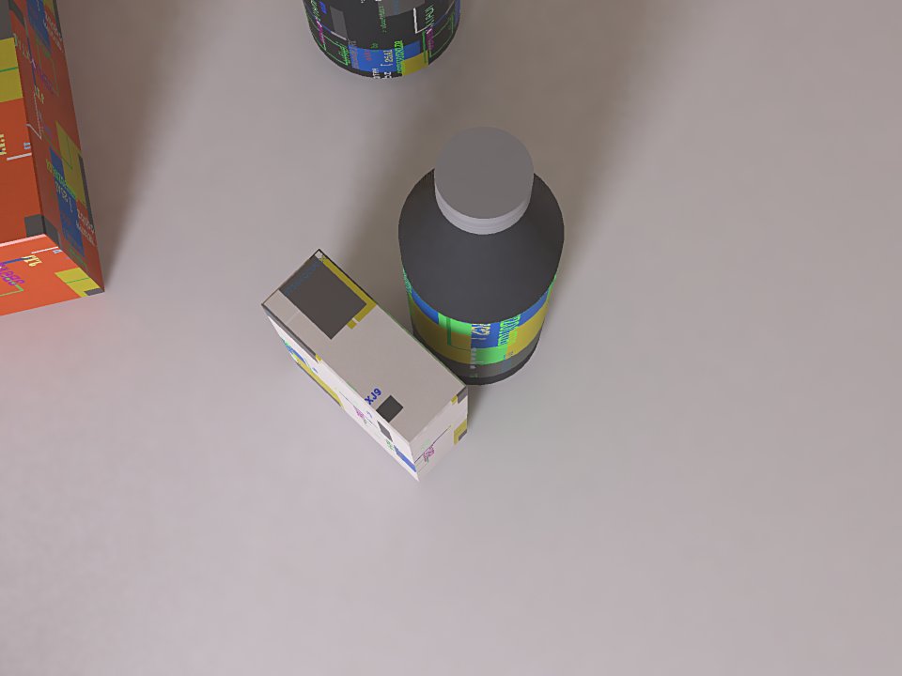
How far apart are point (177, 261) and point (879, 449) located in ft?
1.049

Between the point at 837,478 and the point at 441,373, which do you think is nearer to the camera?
the point at 441,373

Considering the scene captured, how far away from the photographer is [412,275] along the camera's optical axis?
1.239ft

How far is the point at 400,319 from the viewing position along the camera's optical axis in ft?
1.617

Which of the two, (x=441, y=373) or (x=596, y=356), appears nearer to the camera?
(x=441, y=373)

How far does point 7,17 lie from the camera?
1.481 feet

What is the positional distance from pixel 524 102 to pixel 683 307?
12.2 cm

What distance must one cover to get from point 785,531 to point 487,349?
0.155 metres

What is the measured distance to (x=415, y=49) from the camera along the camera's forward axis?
499mm

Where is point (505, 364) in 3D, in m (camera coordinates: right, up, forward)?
(0.022, -0.011, 0.457)

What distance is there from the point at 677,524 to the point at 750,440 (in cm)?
4.9

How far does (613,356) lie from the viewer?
488 millimetres

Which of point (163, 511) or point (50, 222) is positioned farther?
point (163, 511)

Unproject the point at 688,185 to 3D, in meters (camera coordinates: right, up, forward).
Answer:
(0.109, 0.070, 0.508)

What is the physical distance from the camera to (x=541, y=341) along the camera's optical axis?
490mm

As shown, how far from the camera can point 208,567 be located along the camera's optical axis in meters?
0.466

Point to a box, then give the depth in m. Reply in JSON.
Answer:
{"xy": [369, 364], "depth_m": 0.392}

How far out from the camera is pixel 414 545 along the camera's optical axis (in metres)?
0.467
